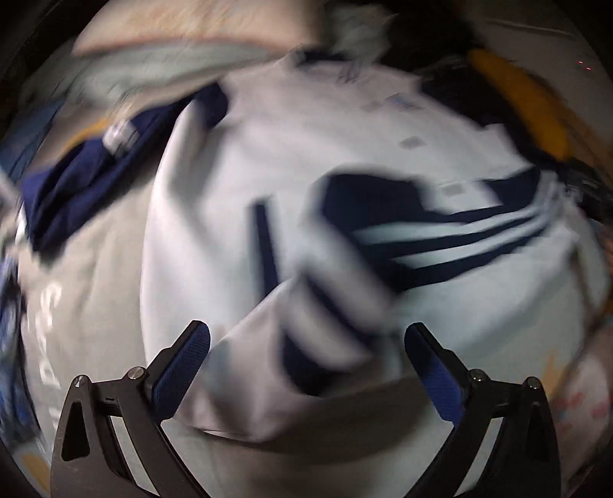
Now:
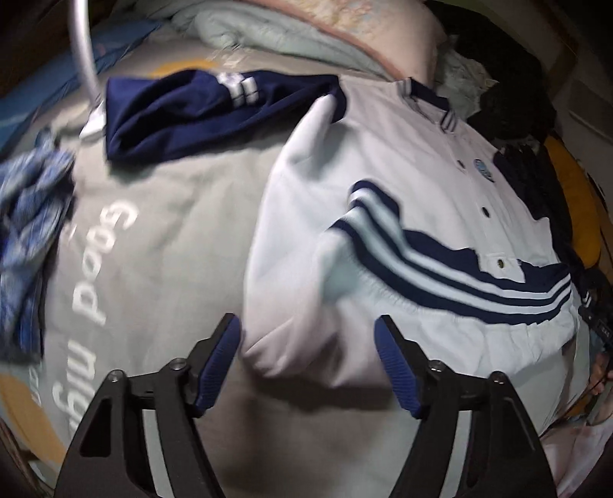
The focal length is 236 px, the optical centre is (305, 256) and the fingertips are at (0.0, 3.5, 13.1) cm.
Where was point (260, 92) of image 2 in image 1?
[137, 134]
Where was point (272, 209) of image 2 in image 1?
[155, 241]
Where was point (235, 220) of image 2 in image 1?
[124, 265]
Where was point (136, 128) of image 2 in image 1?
[43, 218]
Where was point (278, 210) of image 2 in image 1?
[162, 239]
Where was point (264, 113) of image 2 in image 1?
[133, 154]
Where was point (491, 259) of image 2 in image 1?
[435, 191]
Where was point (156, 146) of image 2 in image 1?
[59, 226]
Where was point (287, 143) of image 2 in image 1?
[157, 173]
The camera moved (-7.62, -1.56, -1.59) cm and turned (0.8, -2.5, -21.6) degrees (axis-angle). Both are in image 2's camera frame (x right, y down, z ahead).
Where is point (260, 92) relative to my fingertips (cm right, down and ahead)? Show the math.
Match in image 1: (137, 134)
Lens distortion: too large to triangulate
Estimated depth ~ 23.2 cm
Right of the camera ~ -5.4 cm
Down from the camera ~ -19.9 cm
From the fingertips = (right, down, depth) - fingertips = (-5.4, -19.9, 23.2) - (0.0, 3.5, 13.1) = (-5.4, -23.4, 10.1) cm
Would closing now pinch that exact spot? no
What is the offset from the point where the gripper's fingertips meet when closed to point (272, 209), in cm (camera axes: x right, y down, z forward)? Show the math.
Match in image 1: (155, 241)
Lens distortion: too large to triangulate
Estimated depth ~ 16.6 cm
Right of the camera = (x - centre x) * depth / focal length = (272 - 305) * 16.6 / 236 = -2.3 cm
Down from the camera = (y - centre y) * depth / focal length = (209 - 256) * 16.6 / 236 = -3.3 cm
From the fingertips = (right, down, depth) - fingertips = (-2.3, -3.3, 16.6) - (0.0, 3.5, 13.1) = (-2.3, -6.8, 3.5) cm
Would closing now pinch that exact spot? no
